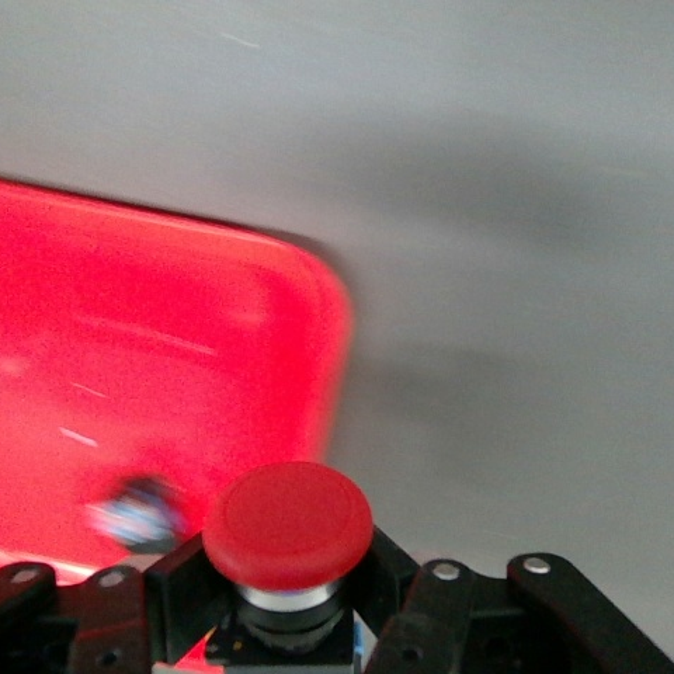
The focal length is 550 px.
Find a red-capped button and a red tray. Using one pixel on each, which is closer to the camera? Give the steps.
Red-capped button: at (291, 527), depth ≈ 11.3 cm
Red tray: at (76, 344), depth ≈ 29.1 cm
Depths: 11.3 < 29.1
Answer: red-capped button
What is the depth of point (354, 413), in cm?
30.1
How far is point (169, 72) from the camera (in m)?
0.222
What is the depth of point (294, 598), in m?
0.109
